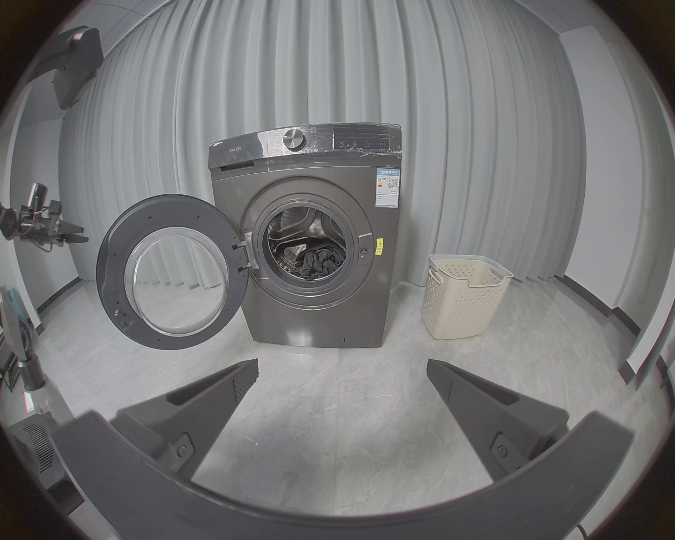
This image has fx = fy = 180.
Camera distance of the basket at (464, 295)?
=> 0.662 m
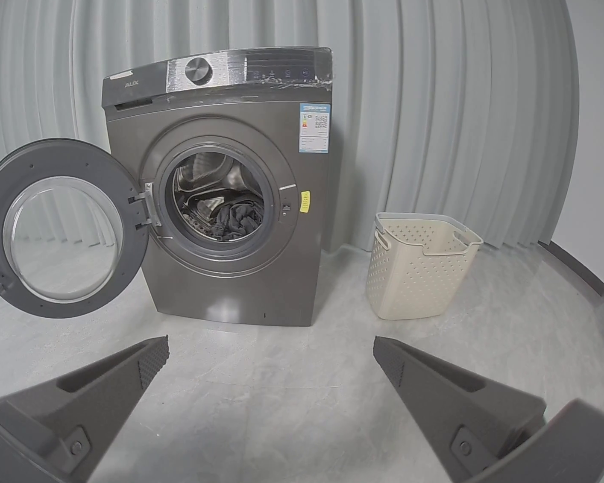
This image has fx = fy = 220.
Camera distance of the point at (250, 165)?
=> 0.492 m
